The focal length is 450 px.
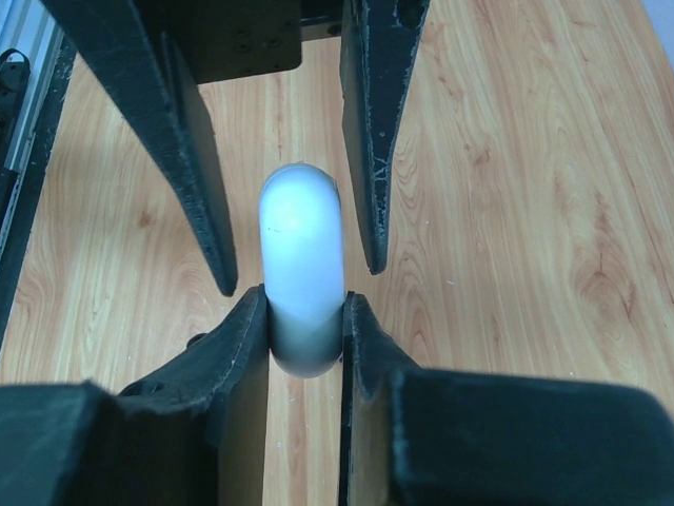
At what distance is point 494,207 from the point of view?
0.455 metres

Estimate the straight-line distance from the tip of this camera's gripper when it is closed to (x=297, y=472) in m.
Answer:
0.261

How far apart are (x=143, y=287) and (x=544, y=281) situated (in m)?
0.374

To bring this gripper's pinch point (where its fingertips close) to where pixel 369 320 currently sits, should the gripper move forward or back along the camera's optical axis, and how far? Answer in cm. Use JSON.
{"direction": "back", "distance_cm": 3.6}

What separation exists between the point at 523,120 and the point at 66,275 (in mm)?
498

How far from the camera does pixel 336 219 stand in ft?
0.413

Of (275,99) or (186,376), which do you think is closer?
(186,376)

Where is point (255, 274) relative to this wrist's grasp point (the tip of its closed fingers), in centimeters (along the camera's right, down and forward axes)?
(-6.5, 0.3, 27.5)

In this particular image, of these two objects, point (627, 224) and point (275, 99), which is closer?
point (627, 224)

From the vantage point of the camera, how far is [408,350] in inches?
15.62

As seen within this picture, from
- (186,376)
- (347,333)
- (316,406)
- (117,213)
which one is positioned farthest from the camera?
(117,213)

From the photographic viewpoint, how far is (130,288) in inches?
16.38

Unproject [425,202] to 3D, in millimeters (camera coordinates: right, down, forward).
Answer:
(89, -50, 457)

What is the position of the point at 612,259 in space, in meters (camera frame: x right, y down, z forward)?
(0.260, 0.006, 0.434)

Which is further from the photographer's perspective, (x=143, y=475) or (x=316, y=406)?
(x=316, y=406)

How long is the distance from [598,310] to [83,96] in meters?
0.587

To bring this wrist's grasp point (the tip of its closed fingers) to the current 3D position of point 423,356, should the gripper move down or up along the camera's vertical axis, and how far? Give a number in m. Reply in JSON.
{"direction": "down", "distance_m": 0.073}

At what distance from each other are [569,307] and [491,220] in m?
0.105

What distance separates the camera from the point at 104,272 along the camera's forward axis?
0.422 m

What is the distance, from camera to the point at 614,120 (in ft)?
1.642

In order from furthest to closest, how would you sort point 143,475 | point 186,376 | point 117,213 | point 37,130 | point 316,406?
point 37,130
point 117,213
point 316,406
point 186,376
point 143,475

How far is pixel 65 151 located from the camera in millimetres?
478

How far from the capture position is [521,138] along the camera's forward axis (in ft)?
1.609

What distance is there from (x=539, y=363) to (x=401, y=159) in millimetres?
235

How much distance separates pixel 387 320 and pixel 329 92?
27.1 centimetres

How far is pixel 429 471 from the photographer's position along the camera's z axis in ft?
0.109

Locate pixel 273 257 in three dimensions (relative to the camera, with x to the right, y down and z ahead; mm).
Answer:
(-18, 1, 124)
